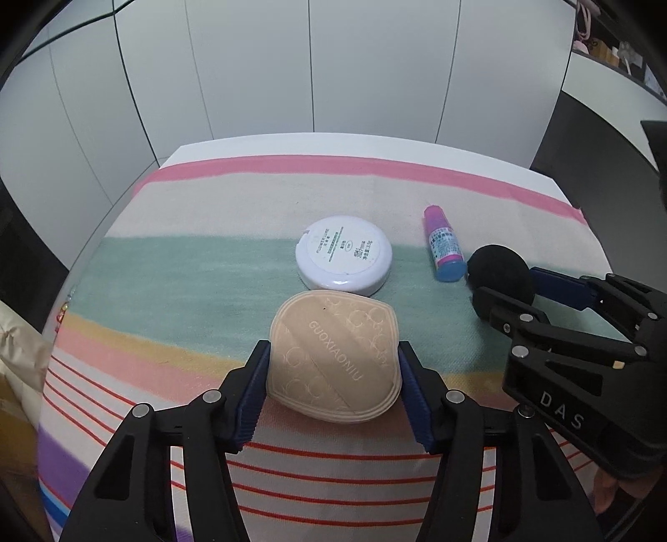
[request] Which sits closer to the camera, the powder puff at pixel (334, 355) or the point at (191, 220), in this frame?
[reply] The powder puff at pixel (334, 355).
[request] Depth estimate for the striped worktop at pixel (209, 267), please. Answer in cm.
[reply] About 16 centimeters from the camera.
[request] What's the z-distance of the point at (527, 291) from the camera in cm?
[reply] Maybe 13 centimeters.
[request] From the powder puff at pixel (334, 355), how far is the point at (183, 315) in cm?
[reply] That's roughly 10 centimeters.
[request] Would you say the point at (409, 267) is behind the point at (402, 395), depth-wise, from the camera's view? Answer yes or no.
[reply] Yes.
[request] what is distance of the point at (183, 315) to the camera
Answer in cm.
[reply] Somewhere near 14 centimeters.
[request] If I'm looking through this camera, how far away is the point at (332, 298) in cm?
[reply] Maybe 12 centimeters.
